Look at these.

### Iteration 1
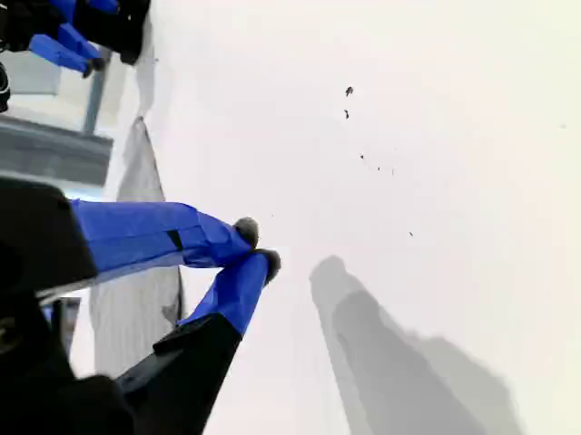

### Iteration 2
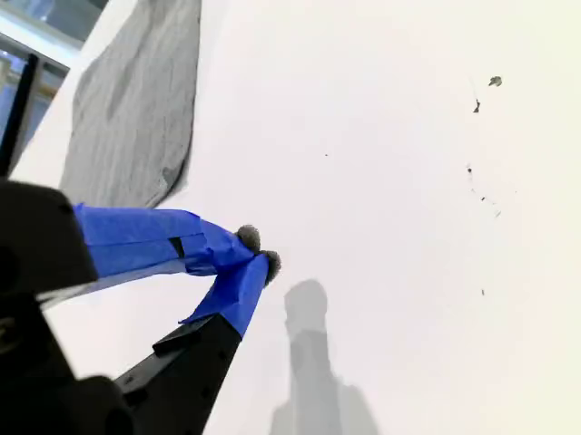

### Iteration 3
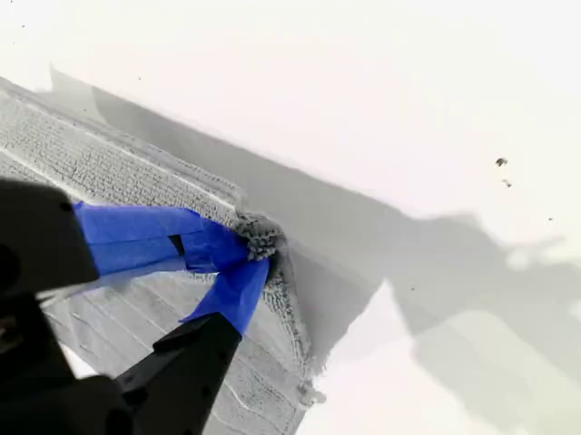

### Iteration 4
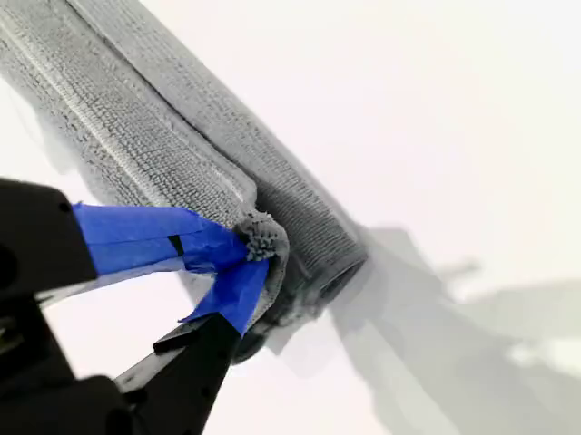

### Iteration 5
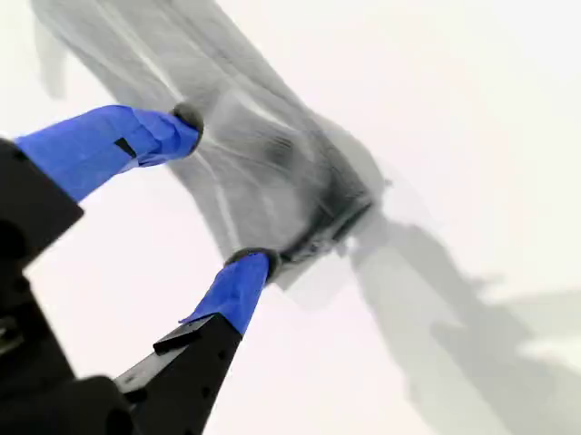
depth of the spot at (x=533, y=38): 6 in
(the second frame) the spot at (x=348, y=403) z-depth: 5 in
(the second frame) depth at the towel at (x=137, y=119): 13 in
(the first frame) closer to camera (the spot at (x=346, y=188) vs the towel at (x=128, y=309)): the spot at (x=346, y=188)
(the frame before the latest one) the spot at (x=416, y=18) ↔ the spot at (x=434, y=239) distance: 3 in
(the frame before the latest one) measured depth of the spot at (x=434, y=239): 6 in
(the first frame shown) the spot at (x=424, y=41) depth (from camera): 5 in
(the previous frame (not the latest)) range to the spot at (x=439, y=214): 6 in
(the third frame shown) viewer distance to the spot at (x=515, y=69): 6 in
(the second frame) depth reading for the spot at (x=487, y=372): 4 in
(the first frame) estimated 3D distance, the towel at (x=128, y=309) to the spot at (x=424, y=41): 14 in
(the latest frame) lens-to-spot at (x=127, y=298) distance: 13 in
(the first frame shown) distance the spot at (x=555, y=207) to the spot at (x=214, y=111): 9 in
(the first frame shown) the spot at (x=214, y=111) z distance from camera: 10 in
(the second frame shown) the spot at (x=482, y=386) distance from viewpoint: 4 in
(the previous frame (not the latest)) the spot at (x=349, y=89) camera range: 6 in
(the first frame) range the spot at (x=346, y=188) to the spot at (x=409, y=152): 1 in
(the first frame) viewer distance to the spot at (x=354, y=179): 6 in
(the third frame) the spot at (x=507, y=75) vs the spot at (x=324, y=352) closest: the spot at (x=507, y=75)
